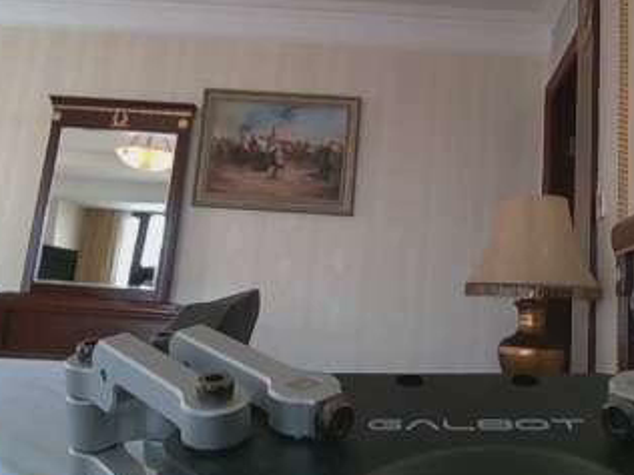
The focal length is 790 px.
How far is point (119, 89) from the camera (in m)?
4.013
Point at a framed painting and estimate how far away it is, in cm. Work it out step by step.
Position in the image: (279, 151)
Edges: (201, 146), (355, 157)
Span in the image = sqrt((355 - 201)**2 + (157 - 146)**2) = 154 px
True span ~ 77.2 cm
Distance from the camera = focal length * true span / span in the image = 790 * 77.2 / 154 = 396.0 cm
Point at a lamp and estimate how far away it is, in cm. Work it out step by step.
Position in the image: (149, 151)
Edges: (117, 153), (173, 153)
Span in the image = 173 - 117 = 56 px
True span ~ 27.9 cm
Distance from the camera = focal length * true span / span in the image = 790 * 27.9 / 56 = 393.6 cm
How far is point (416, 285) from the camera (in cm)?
375.3
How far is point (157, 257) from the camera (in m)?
3.765
